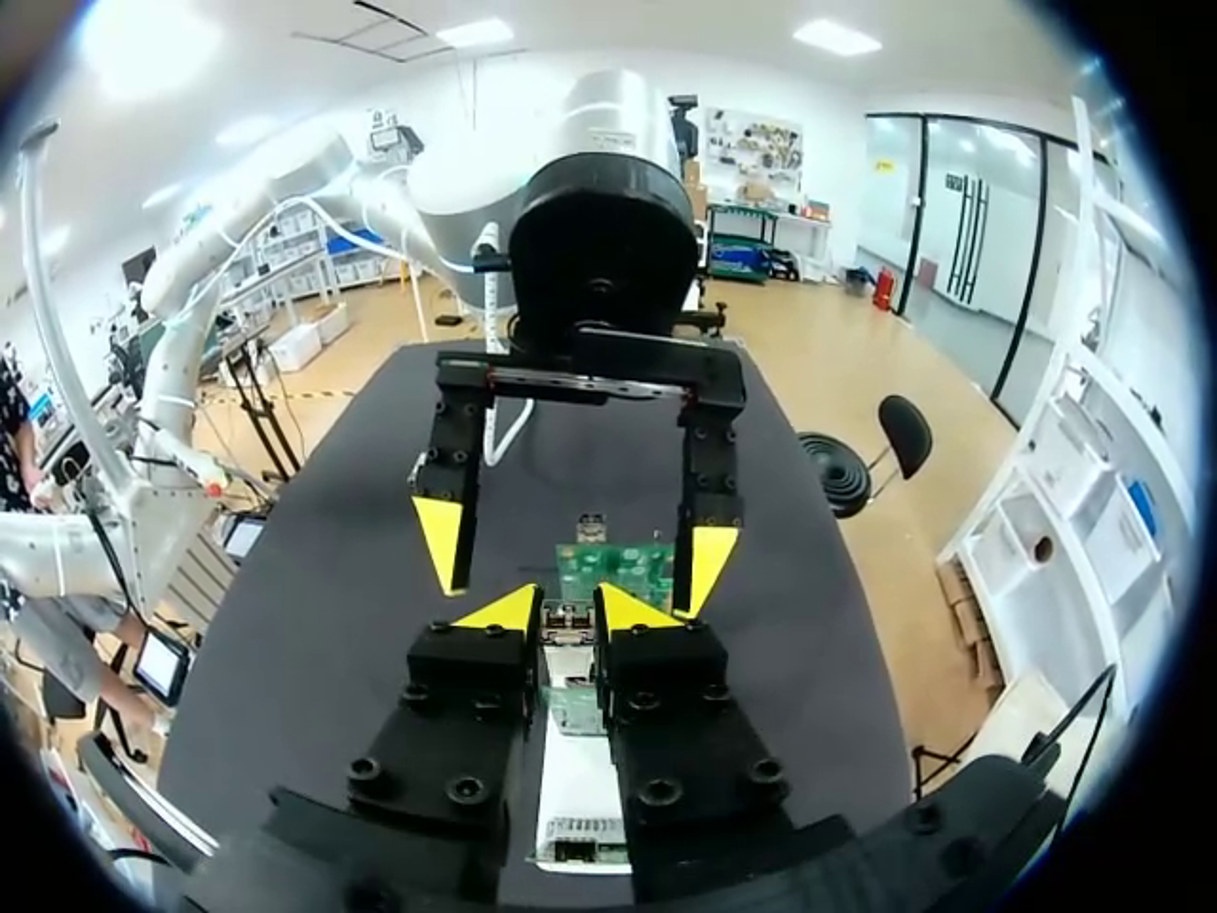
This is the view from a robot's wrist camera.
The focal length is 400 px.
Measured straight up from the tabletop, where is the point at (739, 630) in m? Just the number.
0.000
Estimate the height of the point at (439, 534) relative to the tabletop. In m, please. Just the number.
0.196
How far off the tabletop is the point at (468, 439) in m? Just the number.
0.212
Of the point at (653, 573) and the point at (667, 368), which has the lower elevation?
point at (653, 573)
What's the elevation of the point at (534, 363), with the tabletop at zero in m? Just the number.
0.230
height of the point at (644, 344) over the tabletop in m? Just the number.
0.238
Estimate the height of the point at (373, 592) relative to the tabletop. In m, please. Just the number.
0.000
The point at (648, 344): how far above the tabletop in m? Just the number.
0.238
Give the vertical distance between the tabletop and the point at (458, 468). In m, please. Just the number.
0.209
